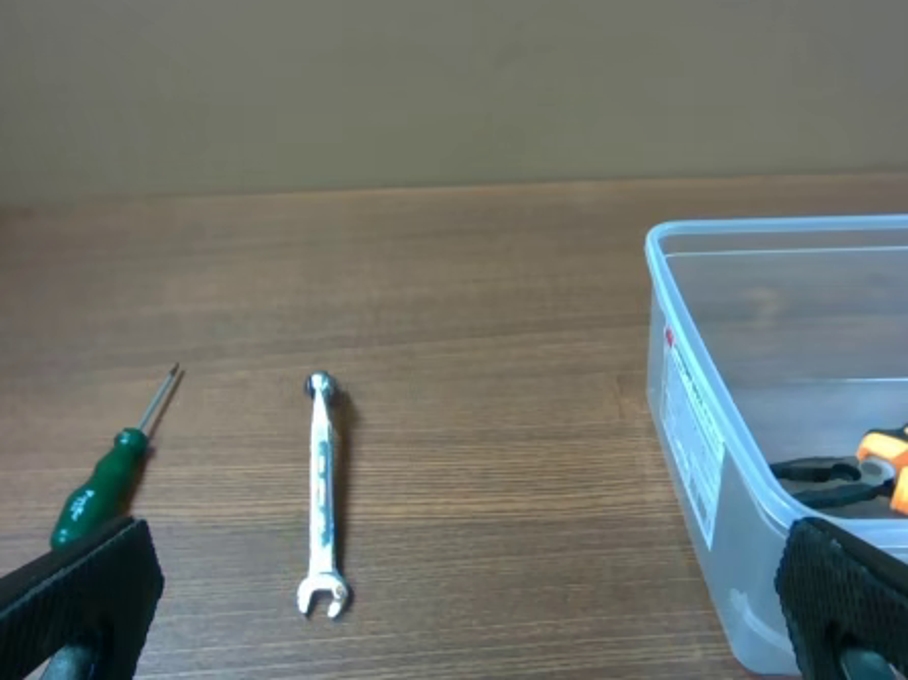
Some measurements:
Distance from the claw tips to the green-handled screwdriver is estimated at 269 mm.
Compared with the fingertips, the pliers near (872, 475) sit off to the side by 177 mm to the right.
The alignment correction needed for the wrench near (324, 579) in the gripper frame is 61 mm to the left and 144 mm down.
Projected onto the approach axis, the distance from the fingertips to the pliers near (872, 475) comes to 160 mm.
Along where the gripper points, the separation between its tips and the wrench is 124 mm.
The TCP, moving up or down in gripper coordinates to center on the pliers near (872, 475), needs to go 120 mm down.
